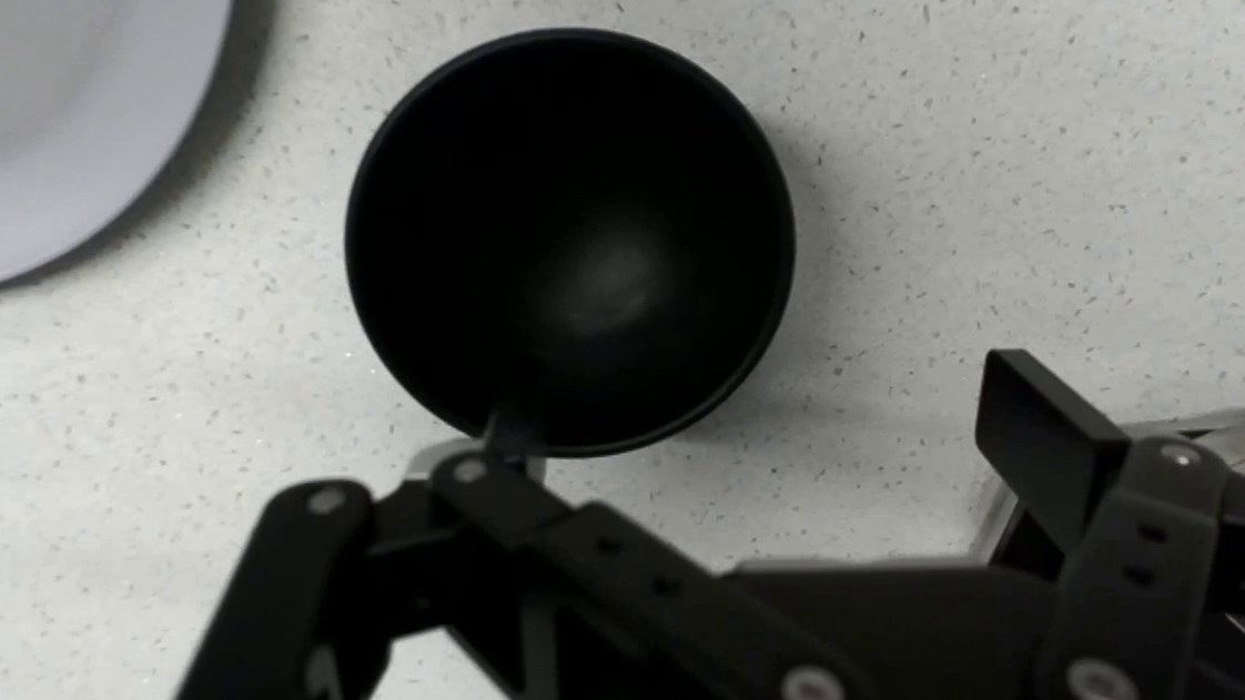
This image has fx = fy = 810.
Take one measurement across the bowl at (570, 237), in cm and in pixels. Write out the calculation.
True span: about 11.9 cm
Opposite edges: (344, 243), (793, 243)
Span in the image = 793 - 344 = 449 px
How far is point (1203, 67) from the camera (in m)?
0.27
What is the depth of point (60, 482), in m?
0.30
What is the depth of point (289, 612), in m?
0.09
